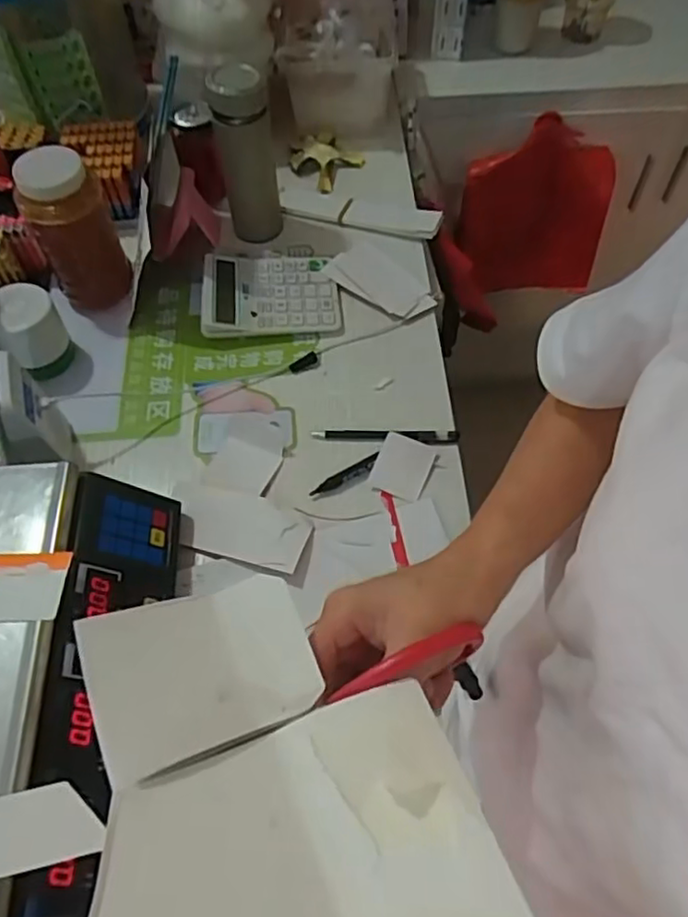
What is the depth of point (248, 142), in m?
0.762
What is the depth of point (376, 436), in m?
0.696
